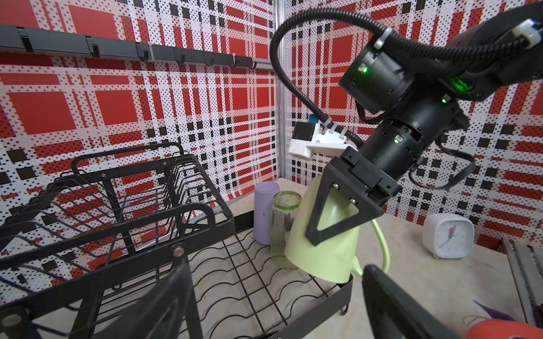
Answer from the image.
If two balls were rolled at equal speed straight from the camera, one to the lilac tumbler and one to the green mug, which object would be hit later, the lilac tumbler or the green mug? The lilac tumbler
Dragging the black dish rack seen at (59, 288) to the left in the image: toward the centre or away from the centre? Away from the centre
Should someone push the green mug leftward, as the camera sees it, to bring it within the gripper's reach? Yes
